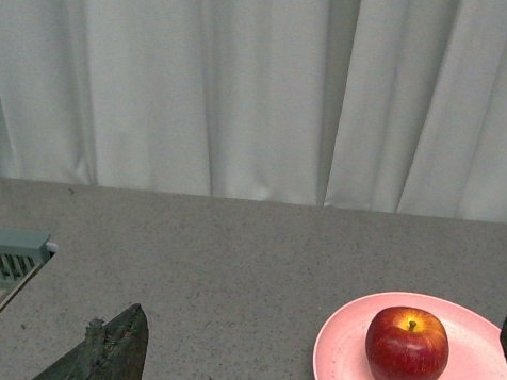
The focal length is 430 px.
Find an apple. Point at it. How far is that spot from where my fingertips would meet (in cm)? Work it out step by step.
Where the fingertips would meet: pixel (324, 320), depth ≈ 10.2 cm
Apple: pixel (406, 340), depth ≈ 38.4 cm
Forward = object depth - fingertip depth = 38.4 - 10.2 = 28.2 cm
Right of the fingertips ≈ 10.3 cm
Down from the fingertips ≈ 7.0 cm
Total distance = √(forward² + right² + down²) = √(28.2² + 10.3² + 7.0²) = 30.8 cm
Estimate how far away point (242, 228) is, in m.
0.672
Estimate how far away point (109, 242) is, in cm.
62.2
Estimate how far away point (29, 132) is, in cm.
72.5
